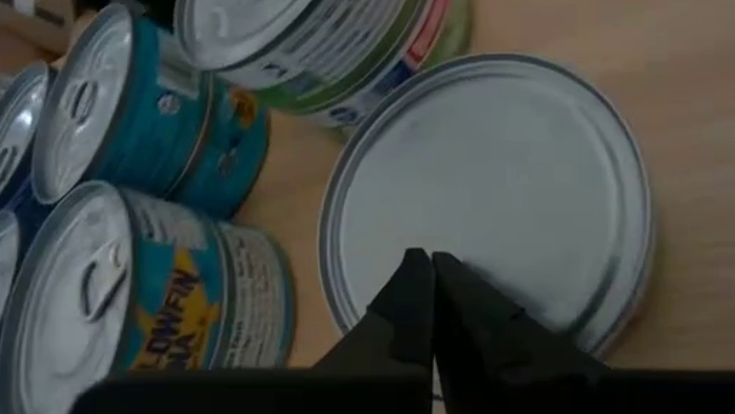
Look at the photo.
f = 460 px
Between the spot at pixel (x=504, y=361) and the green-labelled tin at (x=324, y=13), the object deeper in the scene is the green-labelled tin at (x=324, y=13).
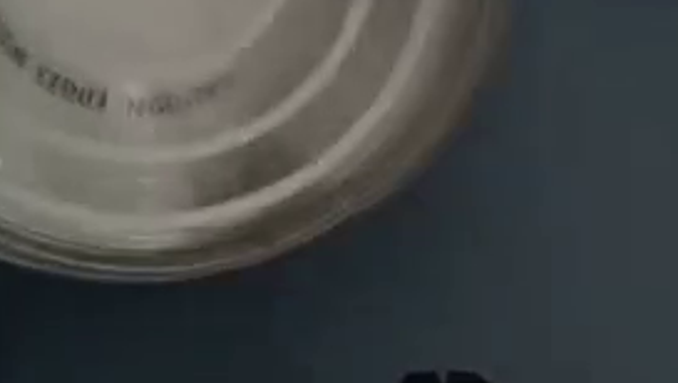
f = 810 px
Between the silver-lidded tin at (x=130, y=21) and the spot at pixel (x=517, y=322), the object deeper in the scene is the spot at pixel (x=517, y=322).
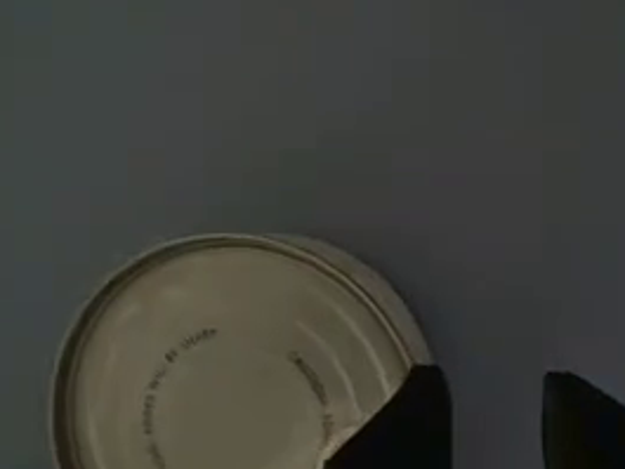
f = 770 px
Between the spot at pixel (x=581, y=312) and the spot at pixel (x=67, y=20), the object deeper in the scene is the spot at pixel (x=67, y=20).
